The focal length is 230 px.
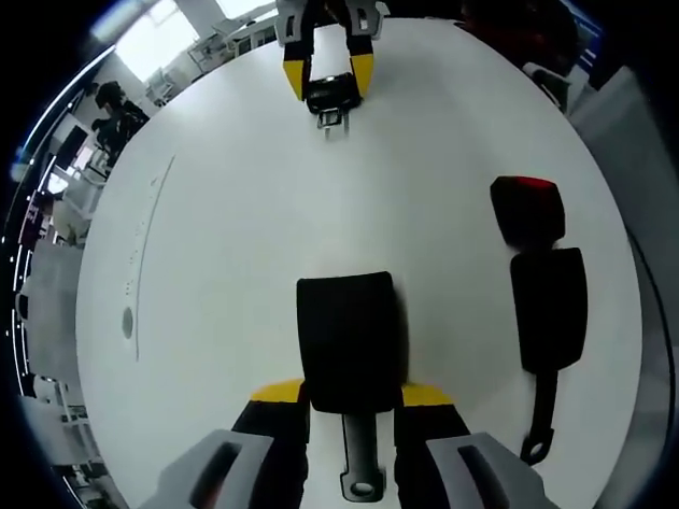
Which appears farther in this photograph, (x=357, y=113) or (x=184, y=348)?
(x=357, y=113)

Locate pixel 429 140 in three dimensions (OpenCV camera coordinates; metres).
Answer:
(0.074, -0.098, 0.165)

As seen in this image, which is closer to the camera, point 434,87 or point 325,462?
point 325,462

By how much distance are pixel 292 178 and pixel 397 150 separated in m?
0.089

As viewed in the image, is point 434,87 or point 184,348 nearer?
point 184,348

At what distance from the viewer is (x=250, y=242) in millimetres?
172

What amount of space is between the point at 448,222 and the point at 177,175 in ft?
1.063

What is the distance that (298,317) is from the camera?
110mm

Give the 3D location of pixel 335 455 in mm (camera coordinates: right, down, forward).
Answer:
(-5, 134, 109)

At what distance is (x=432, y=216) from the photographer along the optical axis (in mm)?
144

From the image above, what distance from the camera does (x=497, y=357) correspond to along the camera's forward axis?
0.107 meters

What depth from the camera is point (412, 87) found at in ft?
0.633

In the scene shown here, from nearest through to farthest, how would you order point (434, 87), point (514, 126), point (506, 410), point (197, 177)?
1. point (506, 410)
2. point (514, 126)
3. point (434, 87)
4. point (197, 177)

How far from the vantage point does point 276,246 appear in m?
0.164

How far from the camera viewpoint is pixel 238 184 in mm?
196

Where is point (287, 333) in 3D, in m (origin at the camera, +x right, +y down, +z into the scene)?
(-0.035, 0.052, 0.143)

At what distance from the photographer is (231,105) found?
265 millimetres

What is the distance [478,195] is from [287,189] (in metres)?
0.148

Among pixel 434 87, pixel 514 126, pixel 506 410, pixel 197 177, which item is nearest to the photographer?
pixel 506 410

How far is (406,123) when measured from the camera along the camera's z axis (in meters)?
0.176

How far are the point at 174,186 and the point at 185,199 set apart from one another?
5.0 centimetres

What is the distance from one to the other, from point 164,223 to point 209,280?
0.422ft

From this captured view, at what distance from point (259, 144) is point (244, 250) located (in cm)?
11.8
